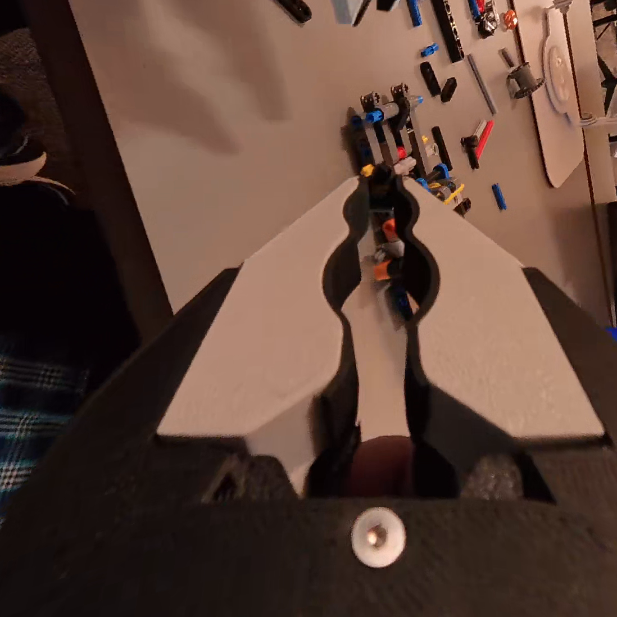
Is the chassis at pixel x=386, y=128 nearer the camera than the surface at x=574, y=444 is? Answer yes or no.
no
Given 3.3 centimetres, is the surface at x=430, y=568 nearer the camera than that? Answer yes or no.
no
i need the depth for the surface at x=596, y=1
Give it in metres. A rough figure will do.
3.17 metres
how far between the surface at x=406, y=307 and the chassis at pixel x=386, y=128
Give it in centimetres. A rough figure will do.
10 centimetres
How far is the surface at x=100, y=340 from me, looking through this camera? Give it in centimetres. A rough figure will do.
25 centimetres
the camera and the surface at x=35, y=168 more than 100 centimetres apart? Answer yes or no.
no
